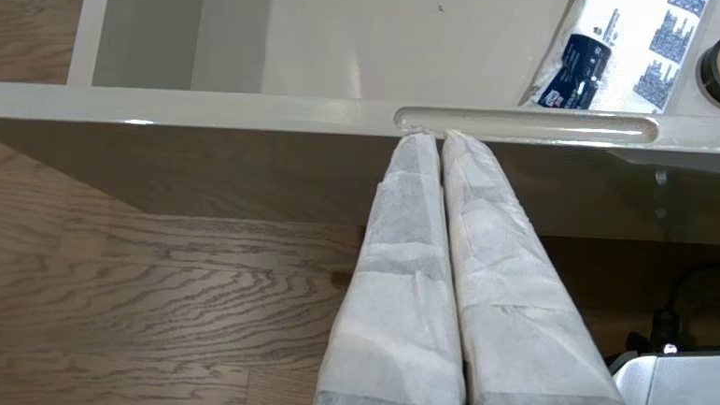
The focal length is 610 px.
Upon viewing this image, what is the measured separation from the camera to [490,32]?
52.4cm

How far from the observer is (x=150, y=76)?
0.445m

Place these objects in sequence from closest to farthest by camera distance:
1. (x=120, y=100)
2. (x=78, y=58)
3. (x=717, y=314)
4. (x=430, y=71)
(x=120, y=100), (x=78, y=58), (x=430, y=71), (x=717, y=314)

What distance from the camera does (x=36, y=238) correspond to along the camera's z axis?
3.049 ft

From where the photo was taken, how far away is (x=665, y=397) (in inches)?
22.95

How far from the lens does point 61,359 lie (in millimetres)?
885

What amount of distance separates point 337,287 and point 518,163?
23.77 inches

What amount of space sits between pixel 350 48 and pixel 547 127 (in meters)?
0.289

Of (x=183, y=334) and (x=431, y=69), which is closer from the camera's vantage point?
(x=431, y=69)

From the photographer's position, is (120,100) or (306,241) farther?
(306,241)

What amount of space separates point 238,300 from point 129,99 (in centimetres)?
62.3

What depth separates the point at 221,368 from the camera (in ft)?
2.839

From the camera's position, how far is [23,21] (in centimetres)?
102.1

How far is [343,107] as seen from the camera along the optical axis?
11.26 inches

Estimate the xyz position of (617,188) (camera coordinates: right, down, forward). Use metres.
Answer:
(0.142, -0.008, 0.331)

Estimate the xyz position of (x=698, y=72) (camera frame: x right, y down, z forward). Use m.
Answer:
(0.287, -0.110, 0.499)

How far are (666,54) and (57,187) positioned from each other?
85.1 centimetres

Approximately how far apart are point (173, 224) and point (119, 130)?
0.632m

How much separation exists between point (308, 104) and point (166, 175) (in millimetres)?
135

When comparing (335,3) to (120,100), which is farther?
(335,3)

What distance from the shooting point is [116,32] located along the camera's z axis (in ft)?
1.271

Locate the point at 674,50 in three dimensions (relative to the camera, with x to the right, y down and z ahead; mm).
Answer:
(251, -121, 470)

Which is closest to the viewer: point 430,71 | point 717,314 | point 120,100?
point 120,100
